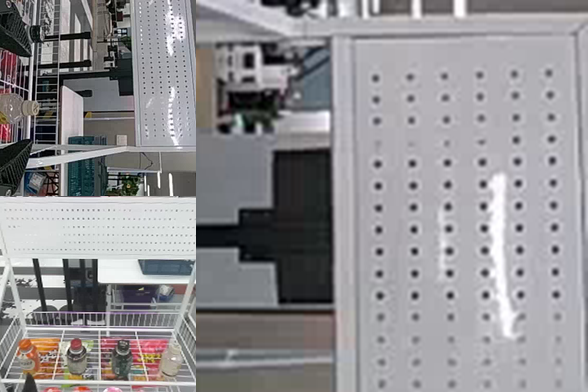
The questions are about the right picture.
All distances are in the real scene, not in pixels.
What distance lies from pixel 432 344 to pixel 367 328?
0.156 ft

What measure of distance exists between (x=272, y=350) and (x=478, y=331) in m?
1.714

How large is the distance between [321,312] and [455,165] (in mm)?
1708

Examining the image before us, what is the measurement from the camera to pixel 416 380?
1.752 ft

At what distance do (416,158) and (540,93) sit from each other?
3.97 inches

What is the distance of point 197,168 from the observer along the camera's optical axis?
2.166 meters

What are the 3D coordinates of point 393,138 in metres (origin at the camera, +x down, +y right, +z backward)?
(-0.042, -0.001, -0.536)

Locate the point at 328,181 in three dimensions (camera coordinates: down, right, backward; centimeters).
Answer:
(-3.1, -13.7, -151.0)

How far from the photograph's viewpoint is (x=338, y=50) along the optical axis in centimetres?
53.2

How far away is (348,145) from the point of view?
0.531m

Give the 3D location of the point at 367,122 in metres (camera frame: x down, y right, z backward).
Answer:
(-0.054, -0.020, -0.533)

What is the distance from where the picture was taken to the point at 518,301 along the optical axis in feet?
1.790

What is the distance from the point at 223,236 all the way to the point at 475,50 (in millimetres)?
947

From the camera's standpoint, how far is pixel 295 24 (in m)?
0.528

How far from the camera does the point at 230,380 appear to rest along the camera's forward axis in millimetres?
2118

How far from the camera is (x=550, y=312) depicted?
54.9 cm

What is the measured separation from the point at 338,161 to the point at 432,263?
0.328 ft

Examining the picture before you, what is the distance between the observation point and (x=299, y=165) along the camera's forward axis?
4.973 ft
